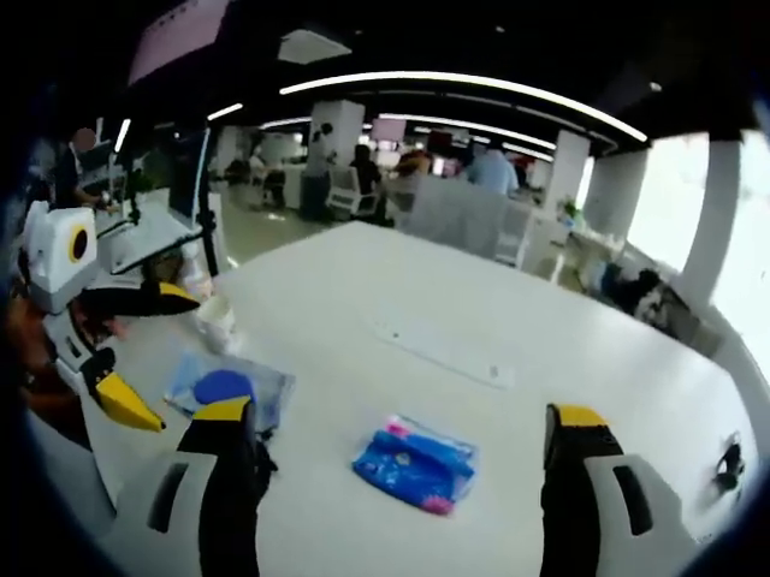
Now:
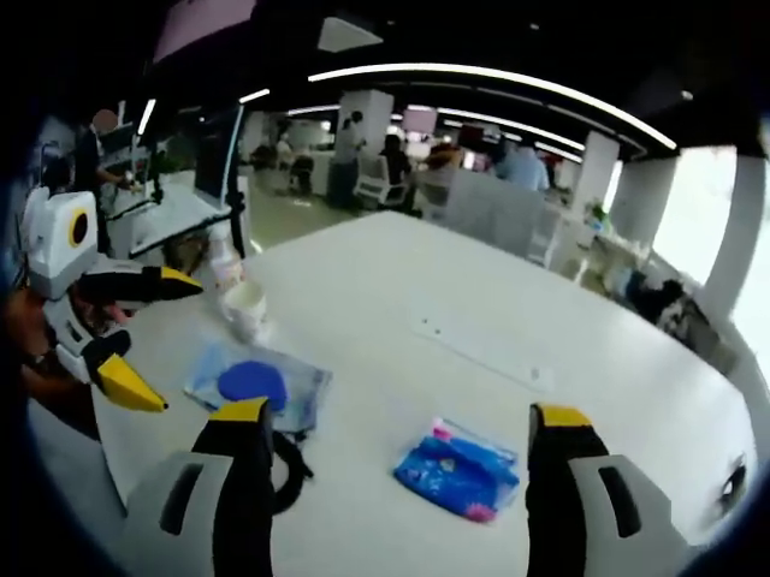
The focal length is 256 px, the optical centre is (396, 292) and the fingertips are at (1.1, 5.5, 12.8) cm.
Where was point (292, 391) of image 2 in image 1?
[259, 395]
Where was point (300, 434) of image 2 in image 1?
[266, 433]
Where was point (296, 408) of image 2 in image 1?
[262, 410]
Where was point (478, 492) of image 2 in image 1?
[434, 484]
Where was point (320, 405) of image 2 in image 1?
[283, 406]
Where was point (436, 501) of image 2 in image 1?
[393, 494]
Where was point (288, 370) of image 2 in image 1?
[256, 376]
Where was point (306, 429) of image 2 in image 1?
[271, 428]
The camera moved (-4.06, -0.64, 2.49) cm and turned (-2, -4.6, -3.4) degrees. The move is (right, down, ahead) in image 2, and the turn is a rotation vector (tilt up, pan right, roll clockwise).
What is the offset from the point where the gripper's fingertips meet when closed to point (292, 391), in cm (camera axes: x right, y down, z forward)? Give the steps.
Same point in image 1: (259, 395)
Lens distortion: too large to triangulate
Depth by eye ≈ 30.4 cm
Right of the camera ≈ -13.9 cm
Down from the camera ≈ 13.3 cm
From the fingertips = (right, down, depth) - fingertips = (-13.9, 13.3, 30.4) - (1.1, 5.5, 12.8) = (-15.0, 7.8, 17.6) cm
Between the fingers? no
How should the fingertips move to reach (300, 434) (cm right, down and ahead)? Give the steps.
Same point in image 1: (266, 433)
Lens distortion: too large to triangulate
Depth by eye ≈ 24.8 cm
Right of the camera ≈ -11.2 cm
Down from the camera ≈ 16.5 cm
From the fingertips = (right, down, depth) - fingertips = (-11.2, 16.5, 24.8) - (1.1, 5.5, 12.8) = (-12.3, 11.0, 12.0) cm
Between the fingers? no
